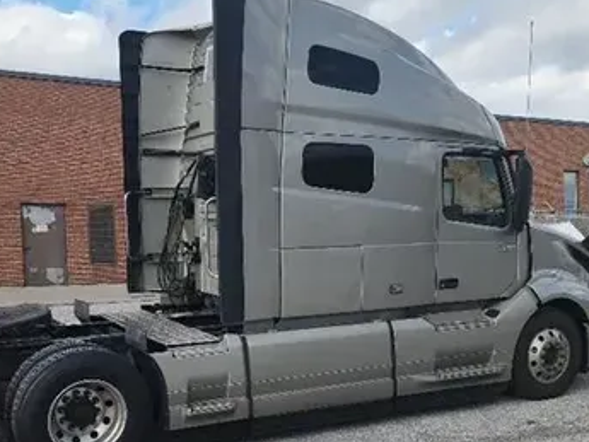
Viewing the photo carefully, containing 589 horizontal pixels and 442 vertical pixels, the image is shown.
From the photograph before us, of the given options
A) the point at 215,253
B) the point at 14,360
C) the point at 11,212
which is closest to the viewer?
the point at 14,360

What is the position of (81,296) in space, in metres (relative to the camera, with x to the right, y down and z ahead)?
(-5.27, 1.86, 19.55)

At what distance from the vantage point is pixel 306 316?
671cm

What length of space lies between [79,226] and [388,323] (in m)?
17.4

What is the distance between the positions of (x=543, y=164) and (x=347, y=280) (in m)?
27.0

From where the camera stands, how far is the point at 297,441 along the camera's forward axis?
6.64 metres

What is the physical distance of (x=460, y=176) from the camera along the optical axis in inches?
298

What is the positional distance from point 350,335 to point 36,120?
17844mm

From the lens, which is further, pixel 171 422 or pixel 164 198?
pixel 164 198

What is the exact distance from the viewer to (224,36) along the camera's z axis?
6248mm

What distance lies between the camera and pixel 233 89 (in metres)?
6.27

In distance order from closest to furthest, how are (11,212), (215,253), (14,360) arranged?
(14,360) < (215,253) < (11,212)

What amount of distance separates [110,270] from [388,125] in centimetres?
1752

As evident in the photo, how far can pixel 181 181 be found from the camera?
8.06 metres

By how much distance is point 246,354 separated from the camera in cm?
628

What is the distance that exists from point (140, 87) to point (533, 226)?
168 inches

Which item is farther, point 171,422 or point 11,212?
point 11,212

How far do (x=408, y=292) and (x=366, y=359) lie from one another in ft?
2.52

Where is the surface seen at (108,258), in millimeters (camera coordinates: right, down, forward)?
(-5461, 1108, 23346)

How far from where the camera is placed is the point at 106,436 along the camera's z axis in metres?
5.66

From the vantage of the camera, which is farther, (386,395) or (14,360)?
(386,395)

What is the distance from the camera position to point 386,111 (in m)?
7.12

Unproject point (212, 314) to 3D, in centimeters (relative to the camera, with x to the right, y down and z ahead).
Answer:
(-75, 86, 726)
